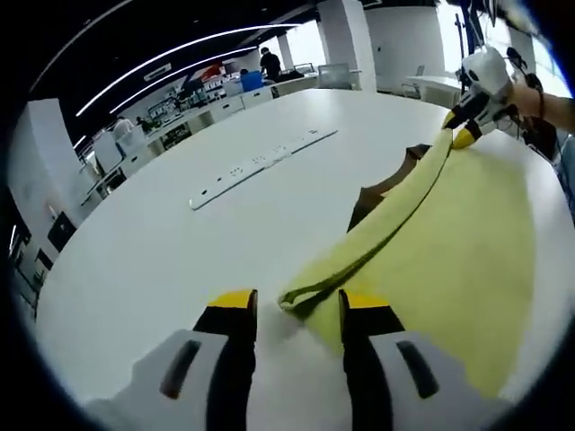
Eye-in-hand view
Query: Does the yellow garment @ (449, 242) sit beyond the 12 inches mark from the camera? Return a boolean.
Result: false
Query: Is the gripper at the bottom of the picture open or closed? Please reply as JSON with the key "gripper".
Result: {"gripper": "open"}
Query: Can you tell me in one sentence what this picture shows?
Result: A wide-angle view from a gripper shows a yellow-green cloth on a white table, with another gripper holding its far end and an office in the background.
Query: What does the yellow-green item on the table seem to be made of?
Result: Soft fabric
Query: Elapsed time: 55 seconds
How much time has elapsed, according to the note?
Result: The elapsed time is 55 seconds.
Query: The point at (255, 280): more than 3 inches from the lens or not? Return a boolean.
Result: true
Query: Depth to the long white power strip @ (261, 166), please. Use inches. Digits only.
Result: 11.3
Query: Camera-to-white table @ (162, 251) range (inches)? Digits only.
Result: 7.7
